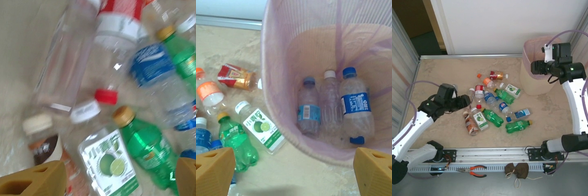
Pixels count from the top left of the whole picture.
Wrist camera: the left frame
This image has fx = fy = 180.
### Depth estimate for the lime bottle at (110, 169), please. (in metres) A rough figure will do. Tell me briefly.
It's roughly 0.24 m from the lens.

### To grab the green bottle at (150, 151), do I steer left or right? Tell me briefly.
Should be right.

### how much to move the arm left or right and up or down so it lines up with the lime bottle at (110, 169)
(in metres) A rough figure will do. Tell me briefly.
Slide 0.01 m to the left and 0.11 m down.

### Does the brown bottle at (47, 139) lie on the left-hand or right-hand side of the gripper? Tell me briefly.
The answer is left.

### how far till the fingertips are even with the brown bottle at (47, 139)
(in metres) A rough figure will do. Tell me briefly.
0.10 m.

